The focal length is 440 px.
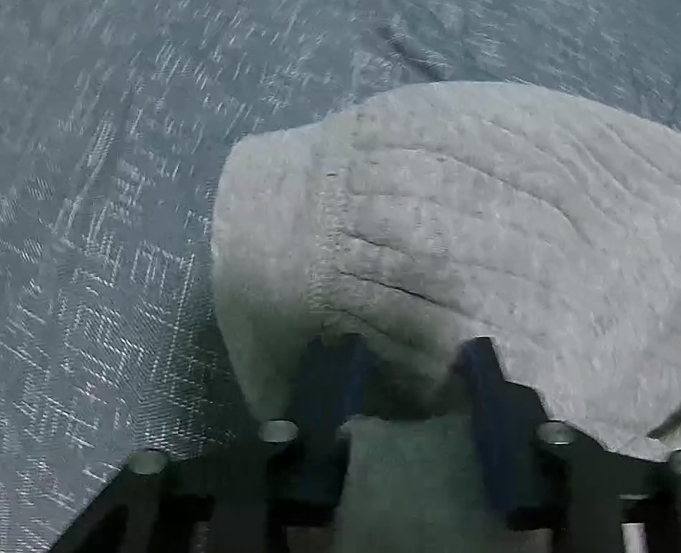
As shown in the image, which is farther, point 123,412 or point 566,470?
point 123,412

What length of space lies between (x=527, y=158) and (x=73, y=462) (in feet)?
0.651

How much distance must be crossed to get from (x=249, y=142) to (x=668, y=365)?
197 millimetres

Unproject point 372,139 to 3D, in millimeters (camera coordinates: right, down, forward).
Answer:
(9, -42, 130)

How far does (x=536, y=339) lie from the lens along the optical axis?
13.4cm

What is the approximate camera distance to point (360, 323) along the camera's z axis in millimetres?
124

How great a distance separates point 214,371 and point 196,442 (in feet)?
0.084

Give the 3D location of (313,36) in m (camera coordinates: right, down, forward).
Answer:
(-0.016, -0.110, 0.181)

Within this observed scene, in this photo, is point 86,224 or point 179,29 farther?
point 179,29

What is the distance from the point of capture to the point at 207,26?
17.4 centimetres

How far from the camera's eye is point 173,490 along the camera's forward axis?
0.072 metres

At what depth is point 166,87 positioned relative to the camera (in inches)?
6.43

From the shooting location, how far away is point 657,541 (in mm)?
52

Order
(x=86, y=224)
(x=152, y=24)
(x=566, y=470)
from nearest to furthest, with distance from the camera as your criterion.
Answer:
(x=566, y=470)
(x=86, y=224)
(x=152, y=24)

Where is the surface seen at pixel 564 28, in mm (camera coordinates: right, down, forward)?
(135, -154, 215)

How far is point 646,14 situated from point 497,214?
0.953 feet

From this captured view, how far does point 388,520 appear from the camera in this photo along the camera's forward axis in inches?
3.13

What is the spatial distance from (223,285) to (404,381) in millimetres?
59

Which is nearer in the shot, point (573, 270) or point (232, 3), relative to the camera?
point (573, 270)

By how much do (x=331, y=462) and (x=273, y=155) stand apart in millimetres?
91

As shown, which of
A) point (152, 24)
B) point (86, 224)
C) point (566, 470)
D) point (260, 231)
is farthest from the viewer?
point (152, 24)

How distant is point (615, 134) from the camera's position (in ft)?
0.539

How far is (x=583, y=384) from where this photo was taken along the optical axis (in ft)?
0.464
